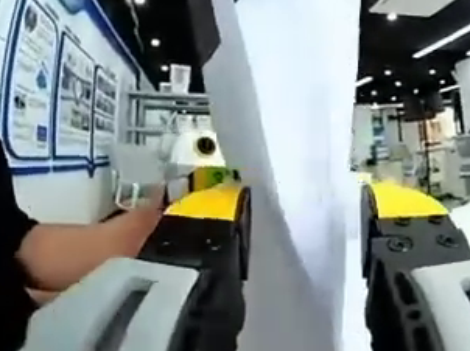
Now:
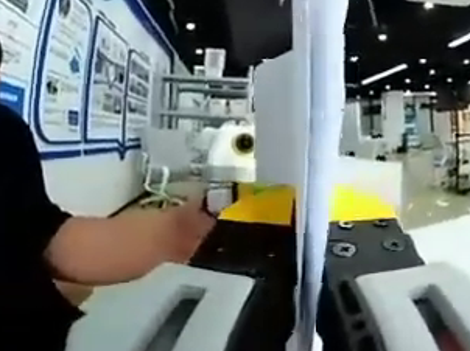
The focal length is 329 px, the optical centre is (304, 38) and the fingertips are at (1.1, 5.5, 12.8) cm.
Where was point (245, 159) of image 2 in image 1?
[207, 160]
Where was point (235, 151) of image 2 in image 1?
[198, 153]
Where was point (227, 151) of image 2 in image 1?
[190, 152]
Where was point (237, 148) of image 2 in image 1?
[199, 150]
